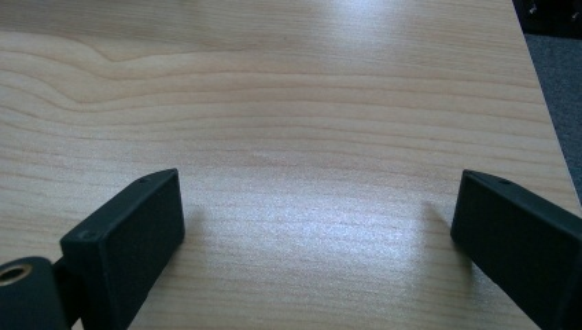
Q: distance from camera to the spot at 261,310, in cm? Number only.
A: 8.8
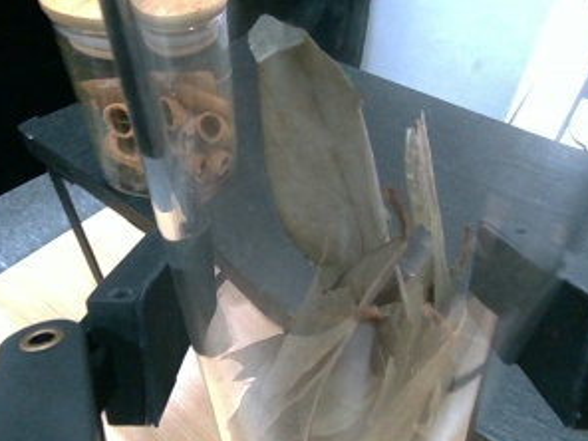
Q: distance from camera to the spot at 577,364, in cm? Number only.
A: 7.1
